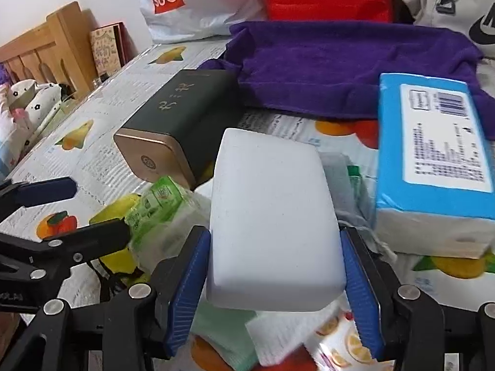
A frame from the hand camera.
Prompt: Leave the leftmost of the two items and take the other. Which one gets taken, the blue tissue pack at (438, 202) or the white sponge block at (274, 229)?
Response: the blue tissue pack

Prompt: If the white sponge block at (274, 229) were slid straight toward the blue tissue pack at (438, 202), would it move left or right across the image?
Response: right

